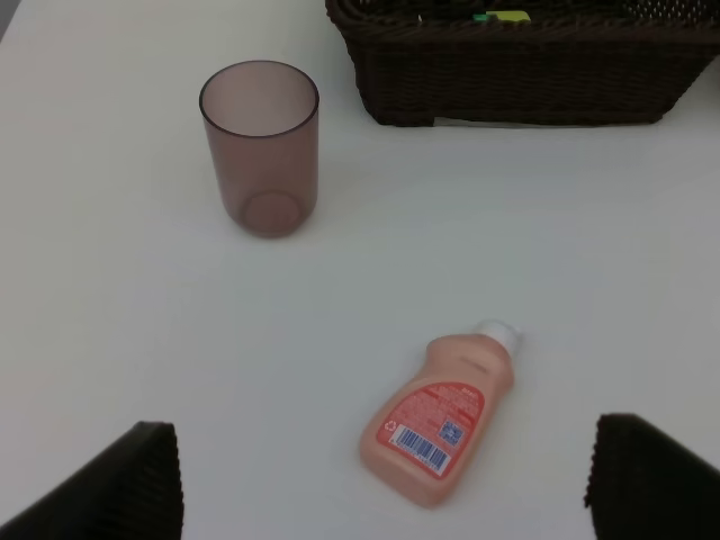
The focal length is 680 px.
The dark basket at (x=599, y=62) has a depth from the camera of 47.5cm.
Moving straight along its axis, the tool tip reaches the level of the pink bottle after 19.1cm.
Relative to the camera, the mauve cup sits at a depth of 44.0cm.
With respect to the gripper tips, the lateral displacement of the dark basket at (x=599, y=62) is 16.0cm to the right.
